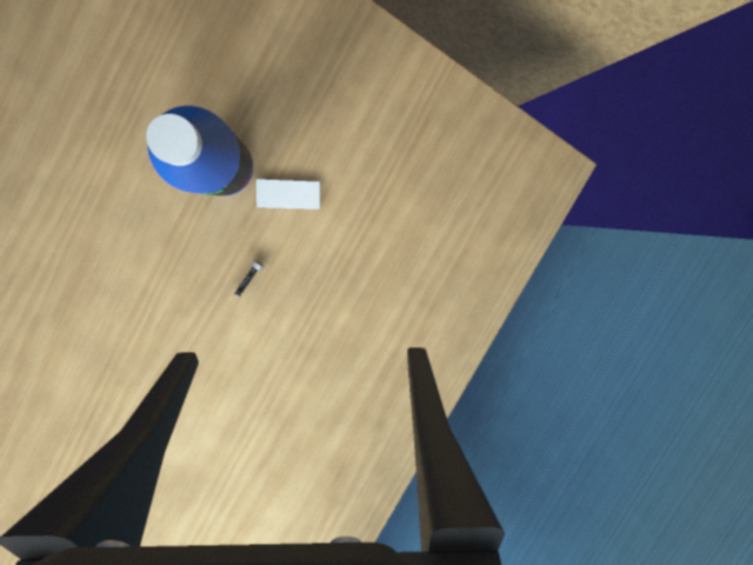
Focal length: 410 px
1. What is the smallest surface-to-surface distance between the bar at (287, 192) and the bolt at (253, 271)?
roughly 5.7 centimeters
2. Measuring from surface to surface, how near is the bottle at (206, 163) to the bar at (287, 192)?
roughly 0.6 centimeters
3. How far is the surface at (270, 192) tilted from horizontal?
roughly 0 deg
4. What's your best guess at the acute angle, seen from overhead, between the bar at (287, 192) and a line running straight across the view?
roughly 2 deg
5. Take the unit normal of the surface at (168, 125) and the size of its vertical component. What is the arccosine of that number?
roughly 0 deg
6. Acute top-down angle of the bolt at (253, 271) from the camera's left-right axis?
roughly 54 deg
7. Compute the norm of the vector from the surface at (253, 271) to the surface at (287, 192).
roughly 9.3 centimeters
